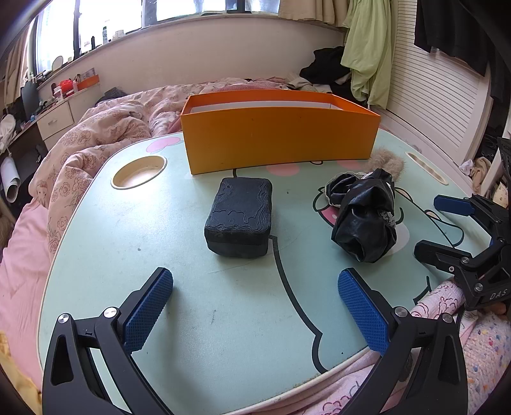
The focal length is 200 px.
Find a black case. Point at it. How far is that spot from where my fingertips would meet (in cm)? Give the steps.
Where the fingertips would meet: pixel (252, 270), depth: about 13.1 cm
Black case: pixel (238, 223), depth: about 11.4 cm
Forward = object depth - fingertip depth = 11.4 - 13.1 = -1.7 cm
Right of the fingertips: about -0.8 cm
Down from the fingertips: about -3.2 cm
Distance = sqrt(forward^2 + right^2 + down^2) = sqrt((-1.7)^2 + (-0.8)^2 + (-3.2)^2) = 3.7 cm
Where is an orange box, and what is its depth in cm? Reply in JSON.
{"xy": [254, 127], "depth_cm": 17.5}
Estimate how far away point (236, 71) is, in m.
1.02
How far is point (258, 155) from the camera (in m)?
0.20
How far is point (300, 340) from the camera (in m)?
0.09
